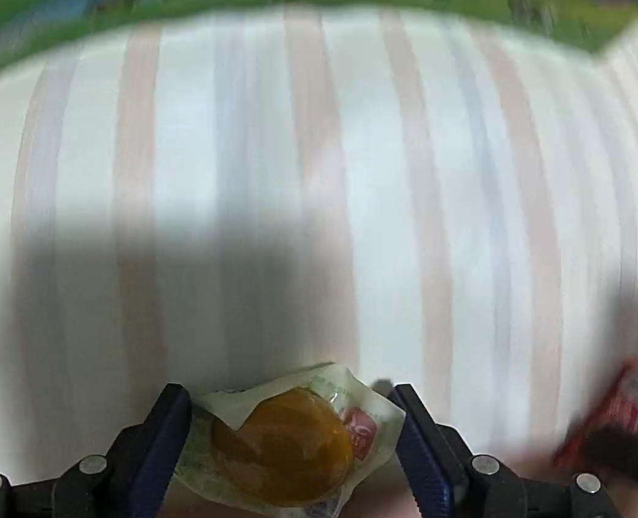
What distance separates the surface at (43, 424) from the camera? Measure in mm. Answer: 90
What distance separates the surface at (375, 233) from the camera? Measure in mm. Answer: 115
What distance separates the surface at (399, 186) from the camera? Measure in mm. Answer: 118
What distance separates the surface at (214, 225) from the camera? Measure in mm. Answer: 108
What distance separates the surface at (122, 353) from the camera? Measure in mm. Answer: 99
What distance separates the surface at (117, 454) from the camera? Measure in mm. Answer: 68
